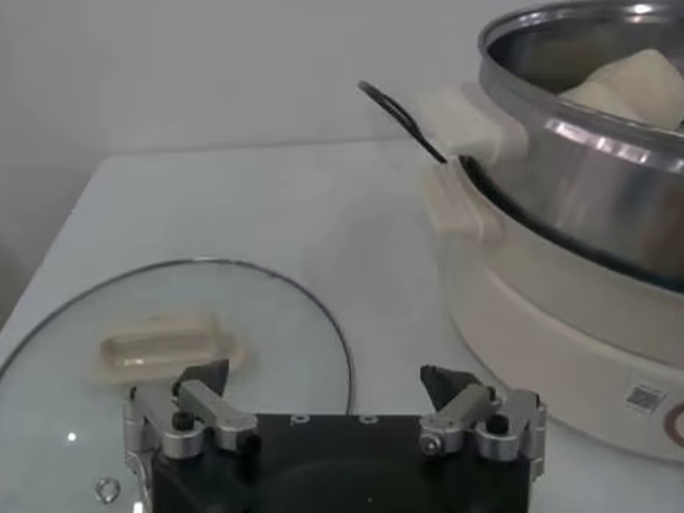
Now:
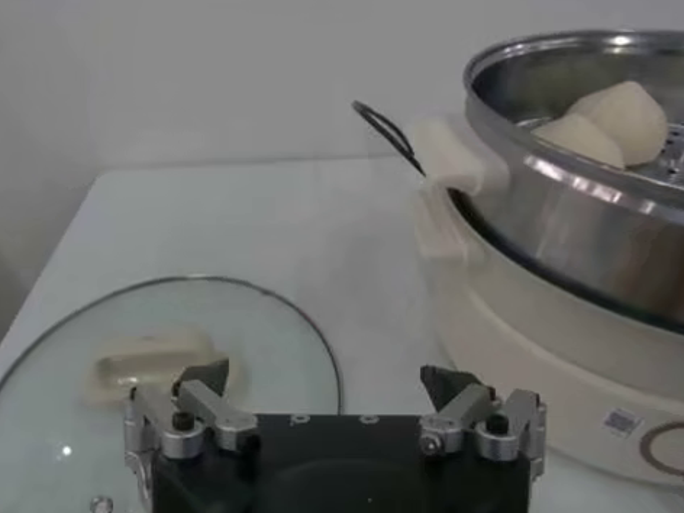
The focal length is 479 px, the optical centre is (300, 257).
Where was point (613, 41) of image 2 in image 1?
[633, 9]
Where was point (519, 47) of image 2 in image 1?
[535, 15]
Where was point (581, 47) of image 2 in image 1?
[600, 15]
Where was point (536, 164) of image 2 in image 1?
[558, 127]
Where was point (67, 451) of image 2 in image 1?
[72, 437]
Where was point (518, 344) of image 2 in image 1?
[535, 319]
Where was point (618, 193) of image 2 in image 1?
[645, 152]
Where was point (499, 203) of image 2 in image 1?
[518, 172]
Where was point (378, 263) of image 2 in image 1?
[387, 244]
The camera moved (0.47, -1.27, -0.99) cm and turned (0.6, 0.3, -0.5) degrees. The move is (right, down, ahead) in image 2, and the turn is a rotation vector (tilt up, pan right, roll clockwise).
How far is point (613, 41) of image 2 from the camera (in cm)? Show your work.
Match in image 1: (633, 9)
Lens distortion: small
Without the rotation = (633, 9) rotated by (-0.6, -0.3, 0.5) degrees = (630, 19)
Shift in y = 19 - 41 = -22 px
Pixels from centre = 19 - 257 = -238 px
Depth = (focal length * move down - pixels from centre * move ahead) / shift = (479 * (-1.27) - (-238) * (-0.99)) / (-22) = (-608.33 - 235.62) / (-22) = -843.95 / (-22) = 38.4 cm
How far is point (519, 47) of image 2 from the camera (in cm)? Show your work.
Match in image 1: (535, 15)
Lens distortion: small
Without the rotation = (535, 15) rotated by (-0.6, -0.3, 0.5) degrees = (533, 24)
Shift in y = 24 - 47 = -23 px
Pixels from centre = 24 - 257 = -233 px
Depth = (focal length * move down - pixels from centre * move ahead) / shift = (479 * (-1.27) - (-233) * (-0.99)) / (-23) = (-608.33 - 230.67) / (-23) = -839 / (-23) = 36.5 cm
